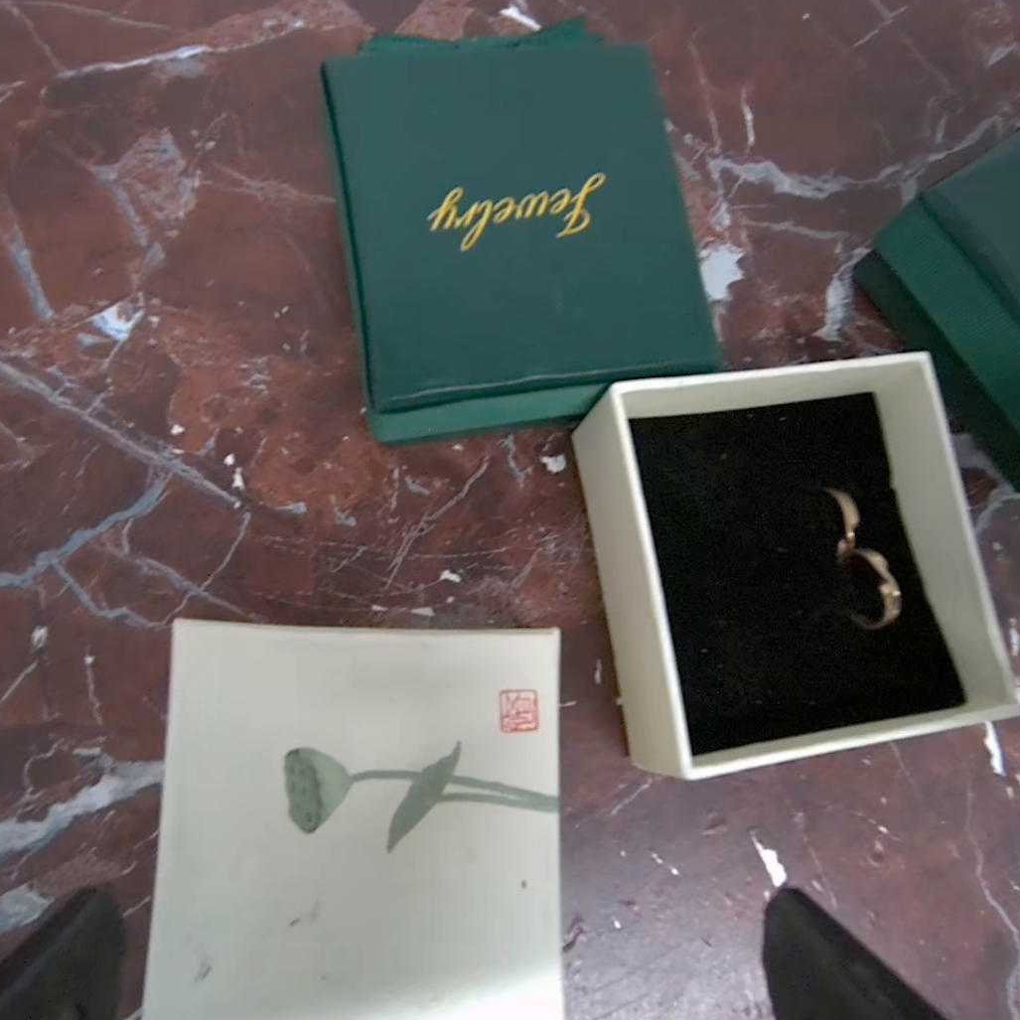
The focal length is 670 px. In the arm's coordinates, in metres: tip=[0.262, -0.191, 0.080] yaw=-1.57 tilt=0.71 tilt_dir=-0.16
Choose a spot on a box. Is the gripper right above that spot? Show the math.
Box: pixel (886, 385)
Going straight down, the gripper lands at: (417, 856)
Offset right in the image ≈ 0.122 m
Offset up in the image ≈ 0.106 m
Image right, in the arm's axes = (cos(yaw), sin(yaw)) = (cos(-1.57), sin(-1.57)) = (0.001, -1.000)
Image up, in the arm's axes = (-sin(yaw), cos(yaw)) = (1.000, 0.001)
Move = offset right × image right + offset up × image up = 0.122 × (0.001, -1.000) + 0.106 × (1.000, 0.001) = (0.106, -0.122) m
Target = tip + move = (0.262, -0.191) + (0.106, -0.122) = (0.368, -0.313) m
Distance to move = √(0.106² + (-0.122)²) = 0.162 m
Lined up (within 0.02 m)? 0.162 ≥ 0.02, so no
